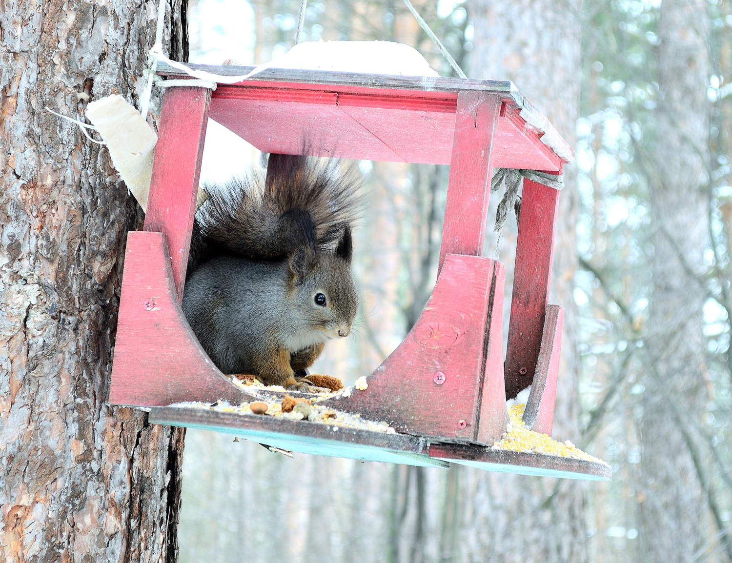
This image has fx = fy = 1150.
The estimated width of the feeder support post seen at (531, 283) is 3.6 cm.
Measured point to point, the red painted wood panel seen at (368, 127) and the feeder support post seen at (531, 283) are 25.6 cm apart.
The object referred to as the red painted wood panel seen at (368, 127) is roughly 31.8 cm long.
Physically, the feeder support post seen at (531, 283) is about 23.3 cm in length.
